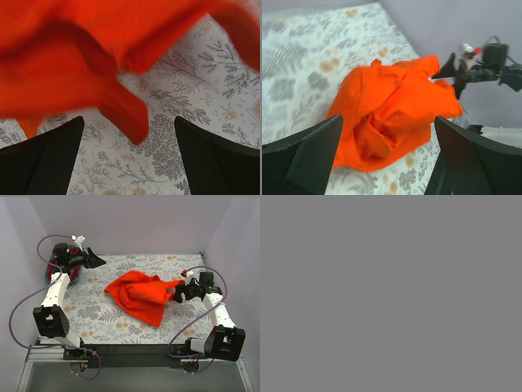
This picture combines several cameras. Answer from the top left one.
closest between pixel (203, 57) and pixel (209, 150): pixel (209, 150)
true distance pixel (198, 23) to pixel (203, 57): 53 millimetres
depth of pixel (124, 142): 281 millimetres
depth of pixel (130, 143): 280 millimetres
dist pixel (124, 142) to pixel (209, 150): 209 millimetres
